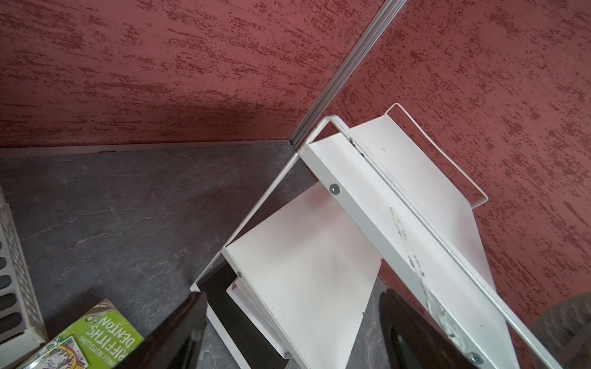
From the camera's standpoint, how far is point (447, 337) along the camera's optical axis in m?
0.13

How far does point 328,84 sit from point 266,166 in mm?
344

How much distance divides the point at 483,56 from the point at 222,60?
591 millimetres

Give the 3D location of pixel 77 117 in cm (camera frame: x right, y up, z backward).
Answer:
(-38.3, 10.9, -36.6)

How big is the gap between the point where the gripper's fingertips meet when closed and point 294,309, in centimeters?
19.0

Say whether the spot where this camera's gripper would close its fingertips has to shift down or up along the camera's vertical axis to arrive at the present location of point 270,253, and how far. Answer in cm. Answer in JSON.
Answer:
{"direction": "down", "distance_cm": 4.0}

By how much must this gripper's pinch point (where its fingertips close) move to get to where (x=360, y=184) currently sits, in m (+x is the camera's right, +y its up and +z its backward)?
(0.051, 0.049, -0.064)

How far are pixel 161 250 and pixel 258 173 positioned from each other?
31.3 cm

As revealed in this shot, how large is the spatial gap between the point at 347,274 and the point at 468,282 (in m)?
0.20

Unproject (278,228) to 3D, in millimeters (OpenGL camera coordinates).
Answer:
(-23, -64, -315)

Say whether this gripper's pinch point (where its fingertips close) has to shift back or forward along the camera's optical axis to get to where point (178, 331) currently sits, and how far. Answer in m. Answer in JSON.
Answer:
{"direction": "back", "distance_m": 0.023}

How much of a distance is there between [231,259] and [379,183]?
18.8 centimetres

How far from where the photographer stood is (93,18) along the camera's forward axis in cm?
28.2

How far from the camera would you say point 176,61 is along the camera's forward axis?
1.262 feet

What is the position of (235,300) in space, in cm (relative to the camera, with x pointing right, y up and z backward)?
(-10.6, -20.2, -37.9)

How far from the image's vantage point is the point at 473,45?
48.5 cm

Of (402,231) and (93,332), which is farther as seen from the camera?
(93,332)

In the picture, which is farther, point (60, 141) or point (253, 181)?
point (253, 181)

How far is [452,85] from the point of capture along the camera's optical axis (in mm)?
522

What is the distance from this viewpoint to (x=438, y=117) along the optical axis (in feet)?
1.81

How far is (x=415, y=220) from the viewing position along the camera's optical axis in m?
0.18

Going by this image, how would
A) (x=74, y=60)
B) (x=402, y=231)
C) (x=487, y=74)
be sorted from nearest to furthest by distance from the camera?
(x=402, y=231), (x=74, y=60), (x=487, y=74)

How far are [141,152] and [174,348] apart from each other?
1.601 ft

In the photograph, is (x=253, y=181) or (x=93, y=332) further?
(x=253, y=181)

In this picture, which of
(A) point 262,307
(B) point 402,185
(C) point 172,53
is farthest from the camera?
(C) point 172,53

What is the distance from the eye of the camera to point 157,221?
1.275 feet

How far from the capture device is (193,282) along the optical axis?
1.201 feet
